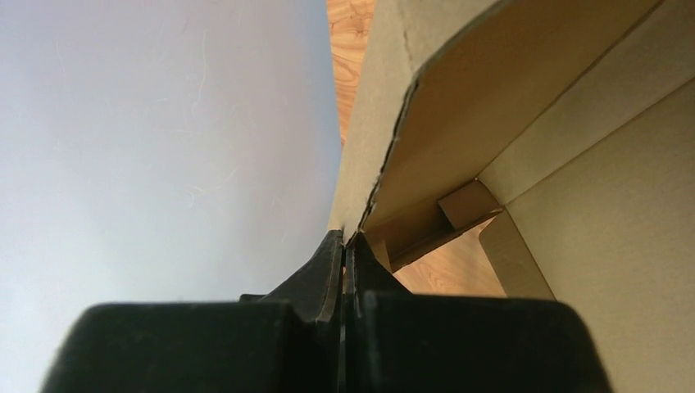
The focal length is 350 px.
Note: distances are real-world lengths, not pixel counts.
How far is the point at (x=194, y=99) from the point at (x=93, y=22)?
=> About 14.6 centimetres, straight-line.
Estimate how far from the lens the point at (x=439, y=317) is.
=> The camera is 3.3 centimetres from the point at (x=439, y=317).
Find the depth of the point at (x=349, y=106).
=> Looks like 49.5 centimetres.
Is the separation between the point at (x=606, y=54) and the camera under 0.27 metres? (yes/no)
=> Yes
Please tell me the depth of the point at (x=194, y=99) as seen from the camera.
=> 51.7 centimetres.
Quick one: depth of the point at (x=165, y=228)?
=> Looks like 57.6 centimetres.
